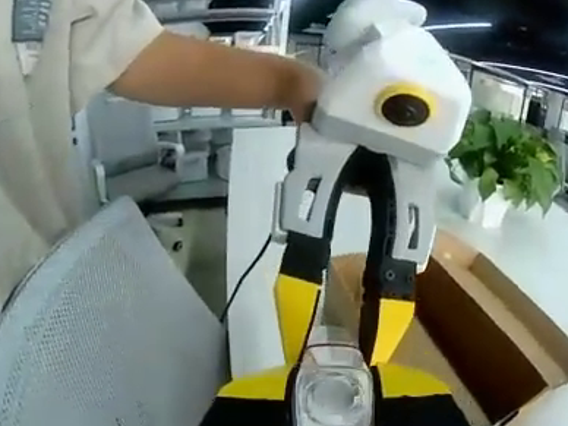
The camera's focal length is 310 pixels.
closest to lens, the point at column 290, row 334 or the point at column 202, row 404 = The point at column 290, row 334.
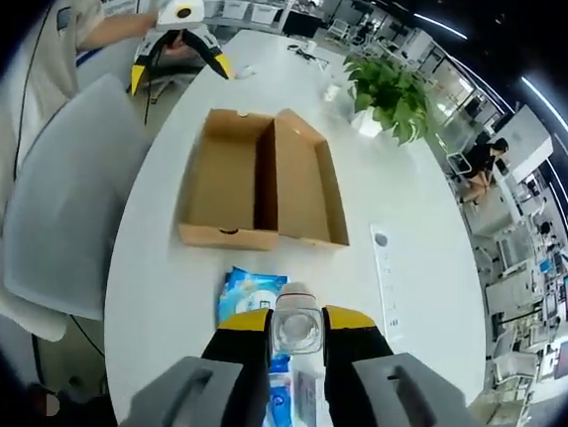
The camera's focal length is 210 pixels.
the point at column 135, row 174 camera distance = 0.394 metres.
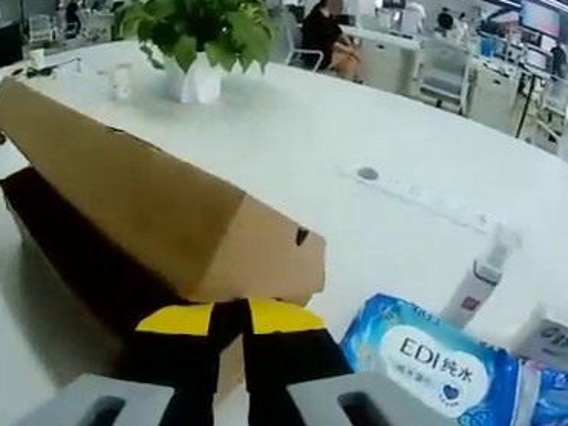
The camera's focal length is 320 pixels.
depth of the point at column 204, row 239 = 0.099 metres.
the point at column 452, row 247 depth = 0.396 metres.
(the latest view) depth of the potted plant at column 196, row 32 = 0.570 metres.
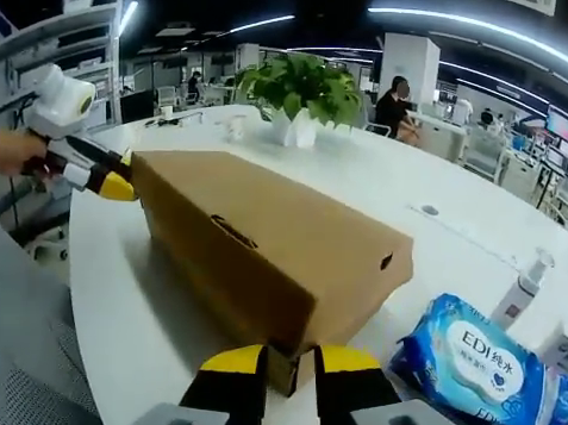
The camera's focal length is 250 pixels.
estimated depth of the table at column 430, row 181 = 0.620 metres.
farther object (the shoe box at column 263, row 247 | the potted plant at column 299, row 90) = The potted plant.
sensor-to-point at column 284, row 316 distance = 0.107 metres.
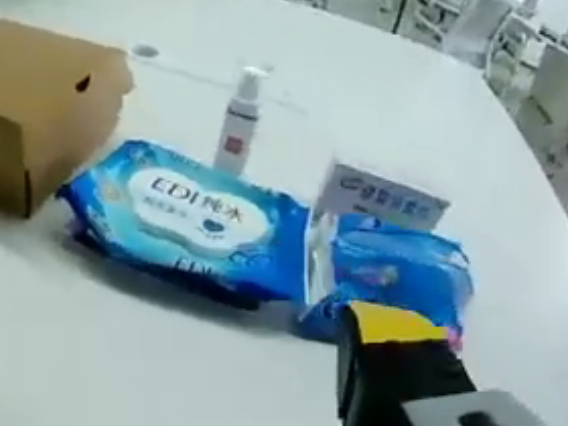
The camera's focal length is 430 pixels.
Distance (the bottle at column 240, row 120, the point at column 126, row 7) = 0.545 metres.
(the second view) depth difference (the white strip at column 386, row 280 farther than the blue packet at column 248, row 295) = 0.124 metres.
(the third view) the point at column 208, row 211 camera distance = 0.100 metres.
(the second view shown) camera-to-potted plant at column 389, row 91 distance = 0.504 metres.
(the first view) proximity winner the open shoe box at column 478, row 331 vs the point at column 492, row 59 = The open shoe box at column 478, row 331.
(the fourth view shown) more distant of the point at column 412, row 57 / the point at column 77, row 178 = The point at column 412, row 57.
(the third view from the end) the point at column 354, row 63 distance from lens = 2.726 metres.
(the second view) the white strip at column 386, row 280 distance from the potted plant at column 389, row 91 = 0.547 metres.
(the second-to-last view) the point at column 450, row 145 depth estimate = 2.499 metres.
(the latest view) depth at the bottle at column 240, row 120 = 0.343 metres.
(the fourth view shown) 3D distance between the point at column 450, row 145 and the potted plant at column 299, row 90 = 2.775 metres.
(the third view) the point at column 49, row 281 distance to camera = 0.265 metres.
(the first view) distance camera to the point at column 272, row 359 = 0.360 metres.
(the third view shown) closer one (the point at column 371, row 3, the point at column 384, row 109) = The point at column 384, row 109.
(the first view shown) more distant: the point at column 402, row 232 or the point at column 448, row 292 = The point at column 448, row 292.
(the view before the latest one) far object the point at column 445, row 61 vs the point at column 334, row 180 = The point at column 445, row 61.
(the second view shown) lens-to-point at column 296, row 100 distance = 0.697 metres.
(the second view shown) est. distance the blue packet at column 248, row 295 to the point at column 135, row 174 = 0.376 metres.
